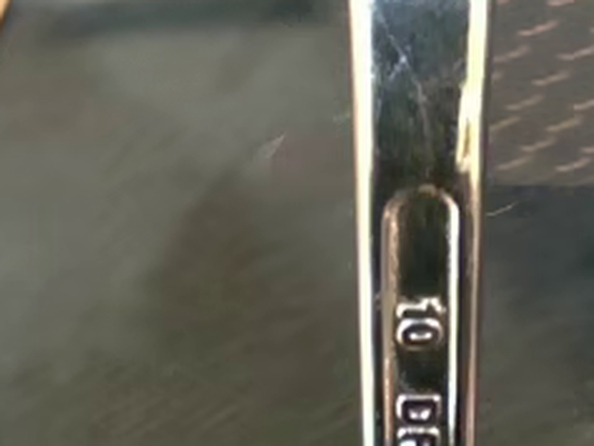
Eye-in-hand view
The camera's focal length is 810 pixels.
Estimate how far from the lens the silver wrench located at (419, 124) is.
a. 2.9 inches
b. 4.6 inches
a.
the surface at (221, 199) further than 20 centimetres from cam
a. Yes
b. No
a.
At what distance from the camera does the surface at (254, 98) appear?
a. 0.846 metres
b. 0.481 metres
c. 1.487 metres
b.
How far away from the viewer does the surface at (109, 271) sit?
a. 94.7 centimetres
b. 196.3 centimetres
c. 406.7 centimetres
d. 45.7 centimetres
d.
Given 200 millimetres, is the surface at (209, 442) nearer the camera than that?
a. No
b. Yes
a.
